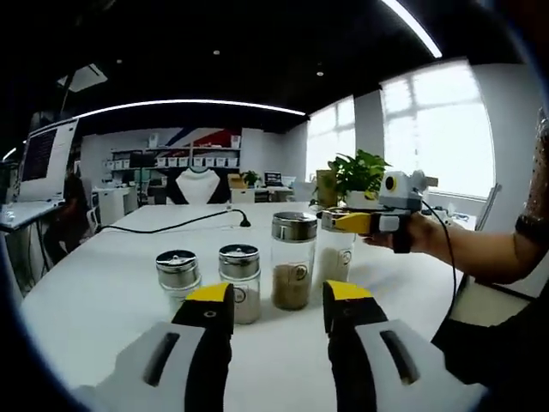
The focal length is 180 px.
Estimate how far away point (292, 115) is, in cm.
474.4
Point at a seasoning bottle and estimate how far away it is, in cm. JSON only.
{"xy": [294, 227], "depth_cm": 19.8}
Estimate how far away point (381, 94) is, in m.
2.224
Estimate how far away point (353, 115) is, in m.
2.918
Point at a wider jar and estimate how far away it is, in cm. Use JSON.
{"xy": [180, 278], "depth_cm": 13.8}
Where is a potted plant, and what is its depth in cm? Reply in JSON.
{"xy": [358, 175], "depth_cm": 90.4}
